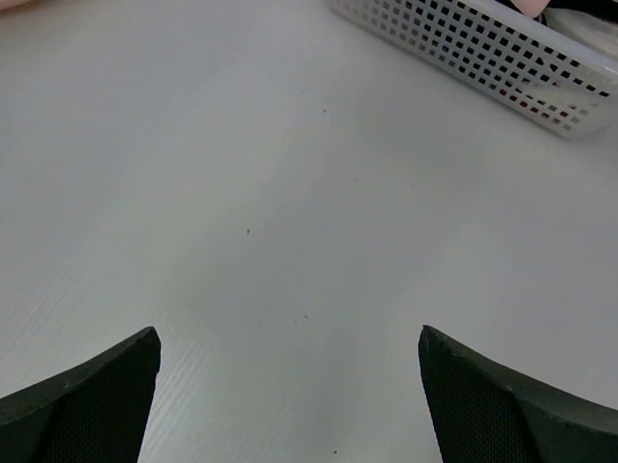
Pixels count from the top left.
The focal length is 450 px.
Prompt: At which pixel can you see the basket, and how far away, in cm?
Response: (466,52), 38 centimetres

